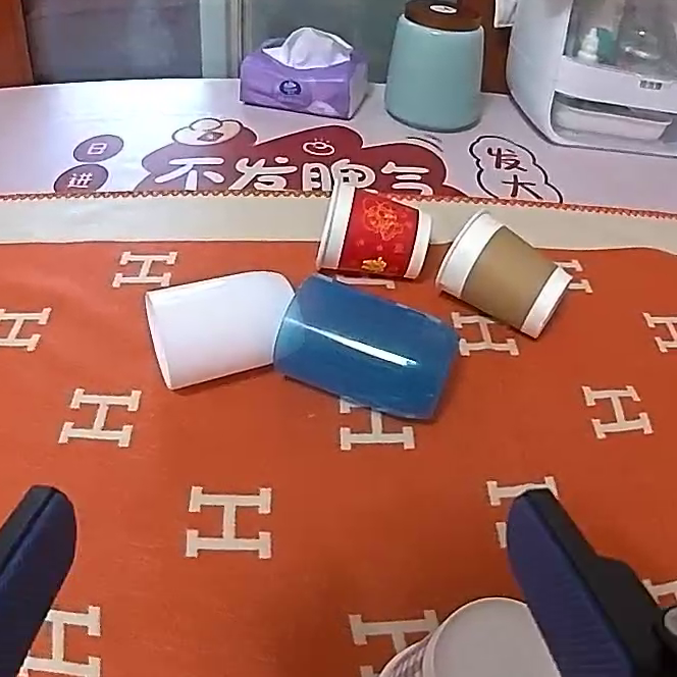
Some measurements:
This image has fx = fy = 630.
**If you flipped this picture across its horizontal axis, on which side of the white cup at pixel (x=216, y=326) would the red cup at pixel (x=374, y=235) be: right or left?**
Right

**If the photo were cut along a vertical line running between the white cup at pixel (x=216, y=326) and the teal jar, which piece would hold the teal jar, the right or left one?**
Right

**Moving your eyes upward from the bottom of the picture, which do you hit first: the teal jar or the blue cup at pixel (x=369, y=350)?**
The blue cup

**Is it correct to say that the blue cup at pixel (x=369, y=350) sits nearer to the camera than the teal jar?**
Yes

